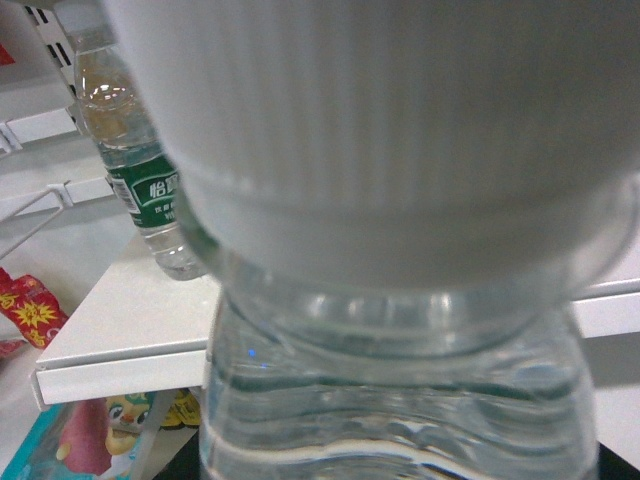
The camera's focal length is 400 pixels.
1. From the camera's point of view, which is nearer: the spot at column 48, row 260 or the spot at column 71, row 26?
The spot at column 71, row 26, I think.
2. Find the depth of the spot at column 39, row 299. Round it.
Maybe 68 cm.
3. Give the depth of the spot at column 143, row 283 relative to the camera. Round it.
Its depth is about 39 cm.
